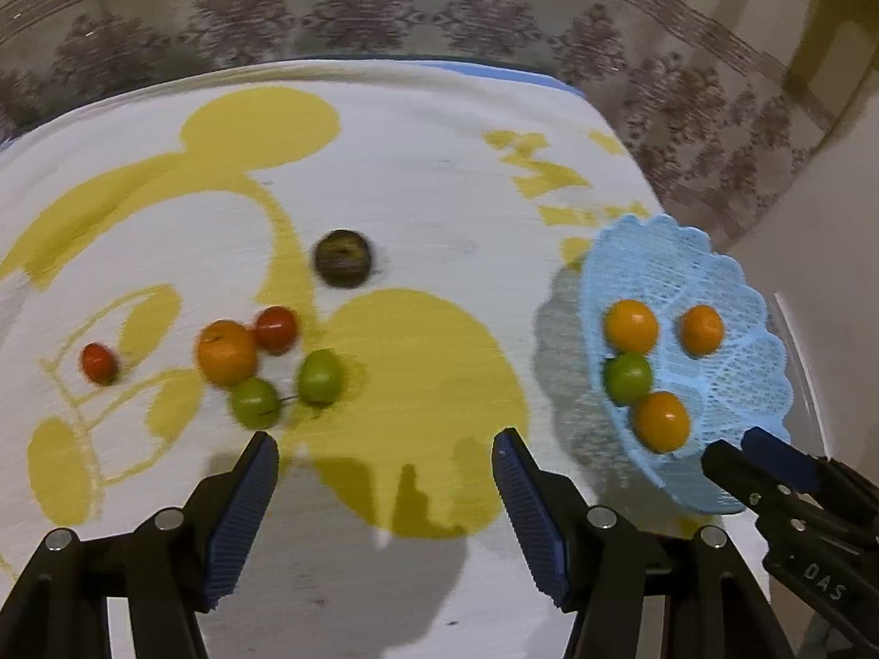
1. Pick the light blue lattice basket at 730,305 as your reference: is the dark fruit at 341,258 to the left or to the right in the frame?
left
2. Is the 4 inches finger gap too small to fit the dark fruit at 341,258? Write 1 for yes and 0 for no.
0
